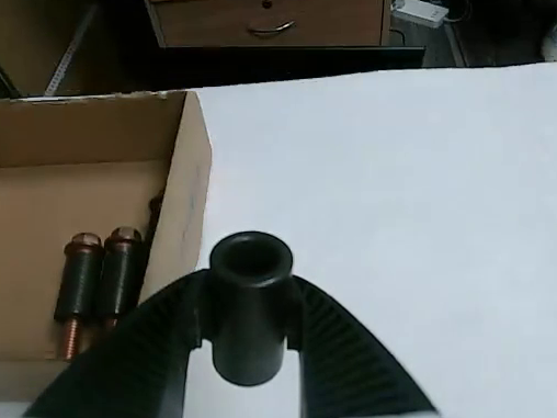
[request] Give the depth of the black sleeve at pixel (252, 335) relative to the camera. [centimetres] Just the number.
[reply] 11.7
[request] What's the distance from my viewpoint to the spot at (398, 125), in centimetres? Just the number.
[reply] 31.4
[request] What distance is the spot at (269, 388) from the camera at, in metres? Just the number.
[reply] 0.219
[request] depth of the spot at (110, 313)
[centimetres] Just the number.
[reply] 23.5
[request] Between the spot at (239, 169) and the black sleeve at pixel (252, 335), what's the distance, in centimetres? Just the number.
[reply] 19.8
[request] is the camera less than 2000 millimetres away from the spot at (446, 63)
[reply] Yep
